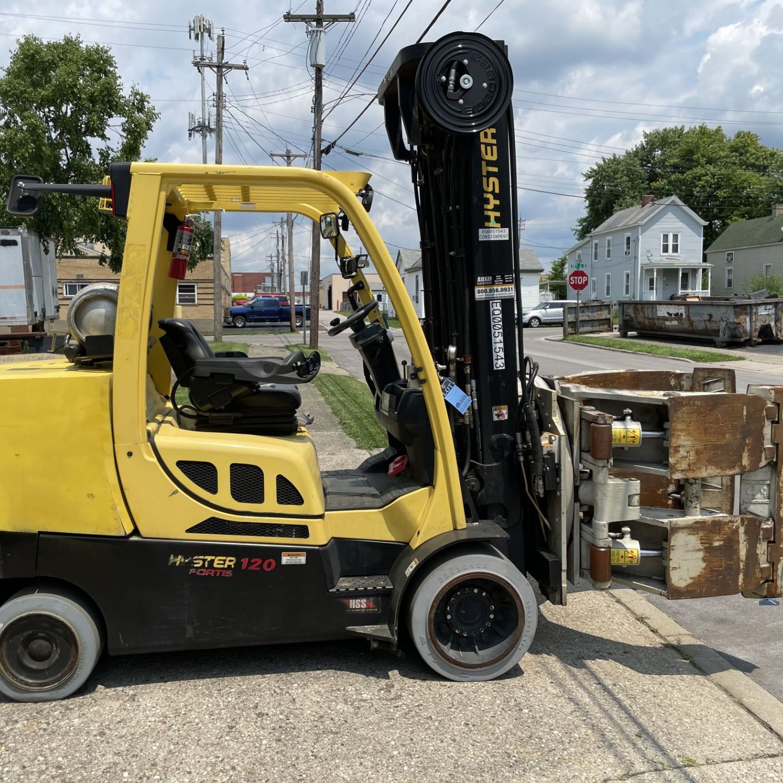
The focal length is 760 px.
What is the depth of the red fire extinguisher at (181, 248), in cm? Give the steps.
Edges: (187, 218), (176, 279)
True span ≈ 34.6 cm
Span in pixels = √((187 - 176)² + (279 - 218)²) = 62 px
Distance = focal length × true span / span in pixels = 760 × 34.6 / 62 = 424.1 cm
